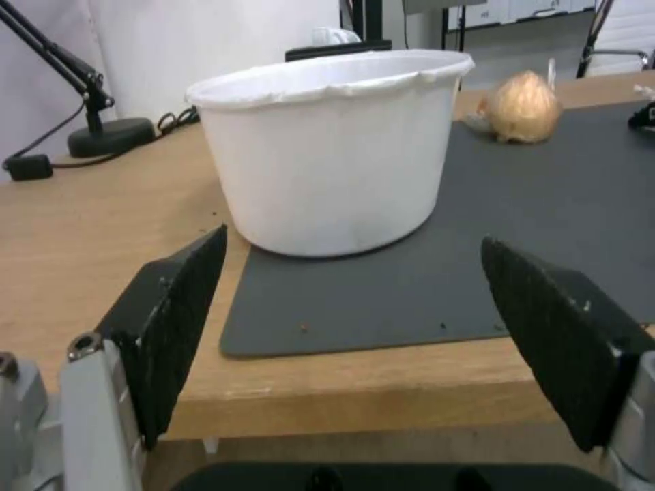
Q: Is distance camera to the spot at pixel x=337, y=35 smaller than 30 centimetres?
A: no
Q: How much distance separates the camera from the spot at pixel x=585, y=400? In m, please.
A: approximately 0.077 metres
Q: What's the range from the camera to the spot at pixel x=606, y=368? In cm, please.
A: approximately 7.1 centimetres
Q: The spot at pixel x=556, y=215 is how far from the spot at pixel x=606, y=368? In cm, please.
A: approximately 22.6 centimetres
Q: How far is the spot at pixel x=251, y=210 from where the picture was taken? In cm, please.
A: approximately 23.9 centimetres
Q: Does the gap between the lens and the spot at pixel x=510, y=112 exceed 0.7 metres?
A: no
